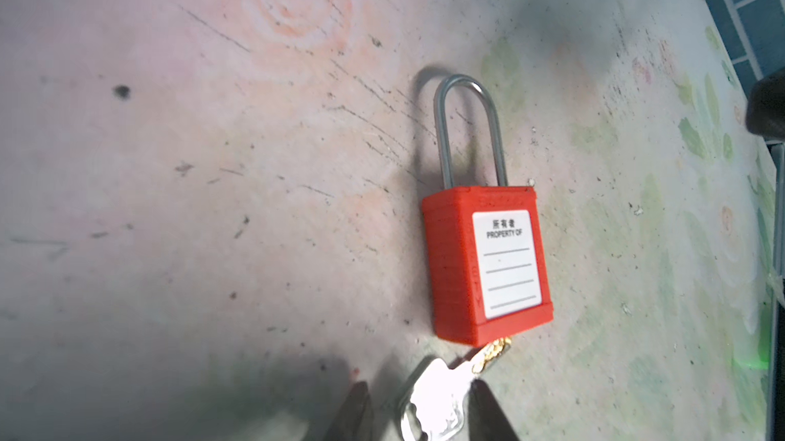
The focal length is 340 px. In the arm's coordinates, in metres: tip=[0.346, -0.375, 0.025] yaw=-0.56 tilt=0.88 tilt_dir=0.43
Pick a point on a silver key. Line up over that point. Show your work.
Silver key: at (439, 410)
Going straight down, the gripper lands at: (390, 387)
Error right in the picture ≈ 0.018 m
Error up in the picture ≈ -0.009 m
Picture right, in the arm's axes = (cos(yaw), sin(yaw)) = (cos(-0.56), sin(-0.56)) = (0.847, -0.531)
Picture up, in the arm's axes = (-sin(yaw), cos(yaw)) = (0.531, 0.847)
Move = error right × picture right + error up × picture up = 0.018 × (0.847, -0.531) + (-0.009) × (0.531, 0.847) = (0.010, -0.017) m
New position = tip + move = (0.346, -0.375) + (0.010, -0.017) = (0.356, -0.392) m
Distance to move = √(0.010² + (-0.017)²) = 0.01972 m
Already lined up (within 0.02 m)? 0.01972 < 0.02, so yes
